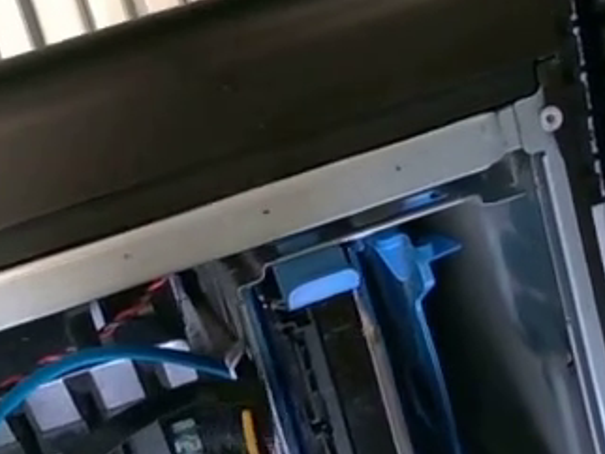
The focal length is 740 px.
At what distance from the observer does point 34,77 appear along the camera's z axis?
13.4 cm

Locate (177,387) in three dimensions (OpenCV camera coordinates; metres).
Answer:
(-0.037, 0.047, 0.215)

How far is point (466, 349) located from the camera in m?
0.22

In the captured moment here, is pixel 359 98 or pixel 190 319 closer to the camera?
pixel 359 98

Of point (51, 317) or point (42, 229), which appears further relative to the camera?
point (51, 317)

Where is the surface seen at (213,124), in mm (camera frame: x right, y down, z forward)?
(-17, -19, 139)

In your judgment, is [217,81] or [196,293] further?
[196,293]

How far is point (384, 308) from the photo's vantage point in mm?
214

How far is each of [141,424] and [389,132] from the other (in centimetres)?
11.0

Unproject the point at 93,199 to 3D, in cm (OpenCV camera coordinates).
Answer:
(-4.0, -0.5, 13.6)

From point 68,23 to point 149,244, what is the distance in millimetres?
186

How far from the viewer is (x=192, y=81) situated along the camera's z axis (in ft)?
0.45

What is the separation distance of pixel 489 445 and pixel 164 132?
0.14m

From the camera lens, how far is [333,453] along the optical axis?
17.8 centimetres

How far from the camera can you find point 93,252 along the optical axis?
138 mm

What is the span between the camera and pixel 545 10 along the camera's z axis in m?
0.15

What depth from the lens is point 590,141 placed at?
0.32m

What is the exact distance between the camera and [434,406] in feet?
0.69

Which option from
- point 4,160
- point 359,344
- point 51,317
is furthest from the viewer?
point 51,317

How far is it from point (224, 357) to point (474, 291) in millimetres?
73

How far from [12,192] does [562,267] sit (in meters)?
0.12

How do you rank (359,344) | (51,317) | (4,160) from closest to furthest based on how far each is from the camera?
1. (4,160)
2. (359,344)
3. (51,317)

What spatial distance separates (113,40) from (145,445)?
0.14 metres
